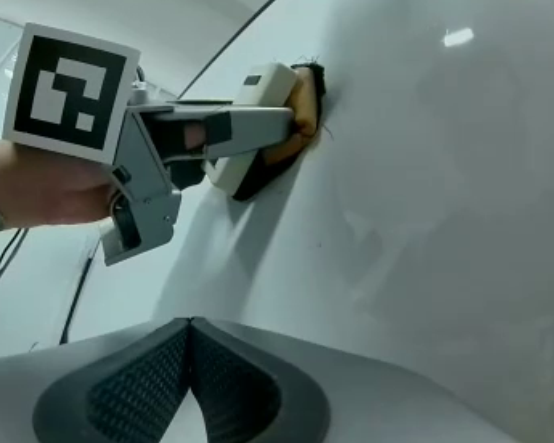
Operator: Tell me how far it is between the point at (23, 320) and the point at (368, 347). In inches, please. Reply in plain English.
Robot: The point at (368, 347) lies at a distance from the point at (23, 320) of about 60.1 inches.
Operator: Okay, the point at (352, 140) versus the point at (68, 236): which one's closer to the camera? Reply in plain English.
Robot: Weighing the point at (352, 140) against the point at (68, 236) for camera distance, the nearer is the point at (352, 140).
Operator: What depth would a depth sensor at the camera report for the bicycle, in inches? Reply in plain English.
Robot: I don't see any bicycle in this image.
